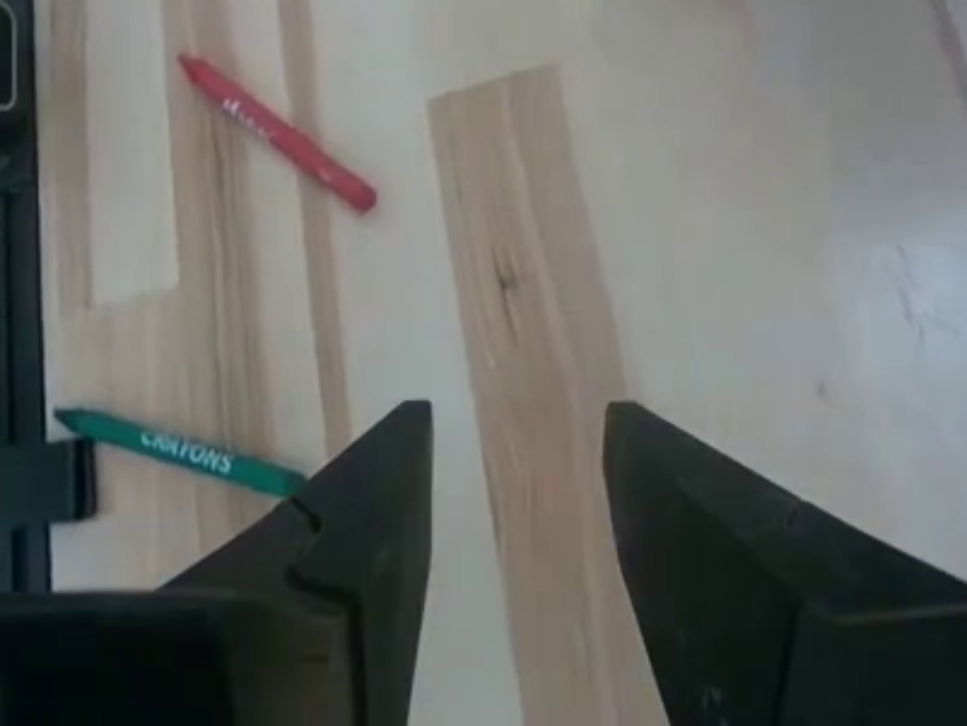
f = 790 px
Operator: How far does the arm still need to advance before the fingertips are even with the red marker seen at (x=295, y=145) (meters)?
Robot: 0.139 m
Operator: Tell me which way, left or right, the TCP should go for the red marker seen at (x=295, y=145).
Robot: left
